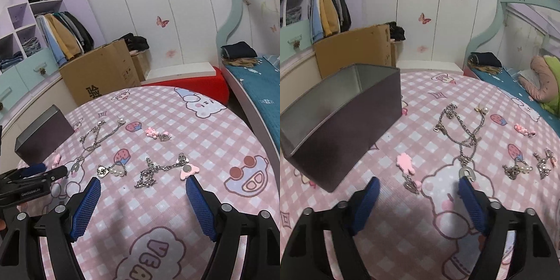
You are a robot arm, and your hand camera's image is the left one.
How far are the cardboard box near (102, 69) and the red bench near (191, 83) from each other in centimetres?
73.8
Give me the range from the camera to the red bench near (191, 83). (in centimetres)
111.7
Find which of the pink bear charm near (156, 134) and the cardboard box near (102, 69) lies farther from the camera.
cardboard box
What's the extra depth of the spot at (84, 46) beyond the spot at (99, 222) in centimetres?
99.2
